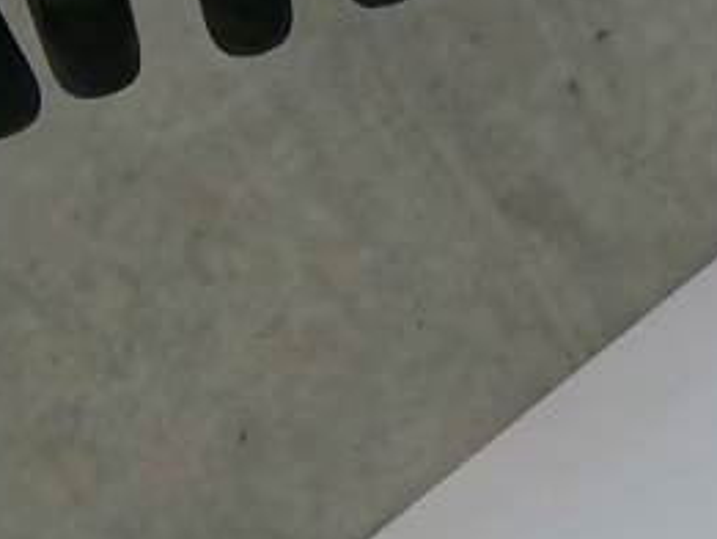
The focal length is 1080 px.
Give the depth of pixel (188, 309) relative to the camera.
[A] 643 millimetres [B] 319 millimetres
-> A
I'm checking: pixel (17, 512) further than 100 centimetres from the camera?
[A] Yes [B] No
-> B
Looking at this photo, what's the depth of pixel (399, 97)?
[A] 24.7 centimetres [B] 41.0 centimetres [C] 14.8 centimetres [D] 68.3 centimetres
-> D
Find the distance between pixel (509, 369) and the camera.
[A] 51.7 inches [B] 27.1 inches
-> B
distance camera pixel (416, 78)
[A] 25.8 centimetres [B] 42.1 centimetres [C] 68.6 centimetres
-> C
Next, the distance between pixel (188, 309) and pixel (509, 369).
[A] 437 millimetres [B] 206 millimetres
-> B
